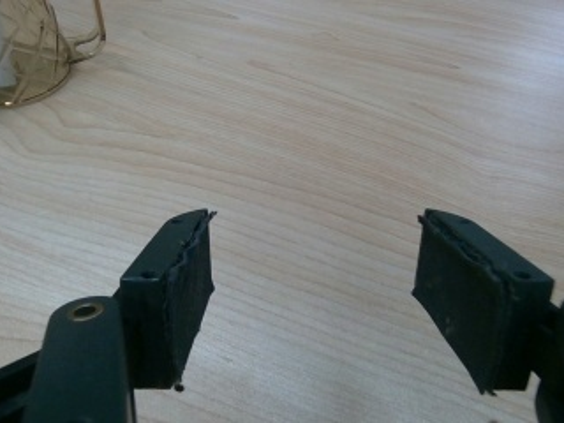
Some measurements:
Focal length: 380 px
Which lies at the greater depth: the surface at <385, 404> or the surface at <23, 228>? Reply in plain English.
The surface at <23, 228> is more distant.
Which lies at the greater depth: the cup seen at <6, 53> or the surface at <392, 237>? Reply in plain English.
The cup seen at <6, 53> is more distant.
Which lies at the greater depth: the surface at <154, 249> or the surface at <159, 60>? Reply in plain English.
The surface at <159, 60> is more distant.
